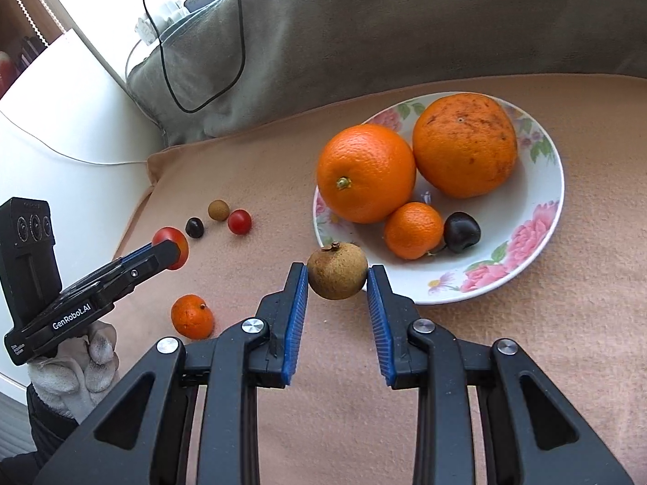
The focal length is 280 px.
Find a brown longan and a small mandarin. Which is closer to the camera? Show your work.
Brown longan: pixel (338, 272), depth ≈ 12.1 cm
Small mandarin: pixel (413, 229), depth ≈ 15.8 cm
Depths: 12.1 < 15.8
Closer to the camera: brown longan
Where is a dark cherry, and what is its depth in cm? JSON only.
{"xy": [462, 231], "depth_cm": 15.7}
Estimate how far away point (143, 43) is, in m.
0.384
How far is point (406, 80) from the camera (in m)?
0.269
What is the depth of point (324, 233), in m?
0.196
